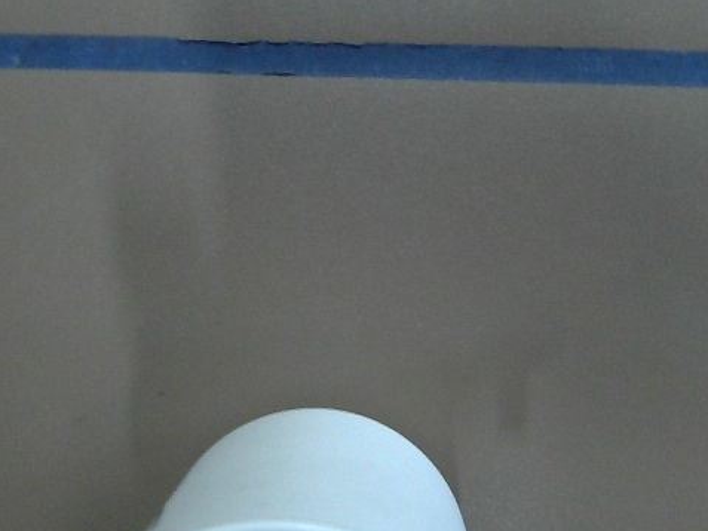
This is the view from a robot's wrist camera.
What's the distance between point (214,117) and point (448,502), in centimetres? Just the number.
12.9
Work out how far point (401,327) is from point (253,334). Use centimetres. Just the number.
4.5
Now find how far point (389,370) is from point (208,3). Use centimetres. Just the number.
12.1
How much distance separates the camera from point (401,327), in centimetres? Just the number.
20.7
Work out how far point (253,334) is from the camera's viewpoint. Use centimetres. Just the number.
20.8
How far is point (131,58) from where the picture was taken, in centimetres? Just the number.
20.1
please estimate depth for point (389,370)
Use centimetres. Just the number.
20.8
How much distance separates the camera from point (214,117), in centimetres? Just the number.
20.2
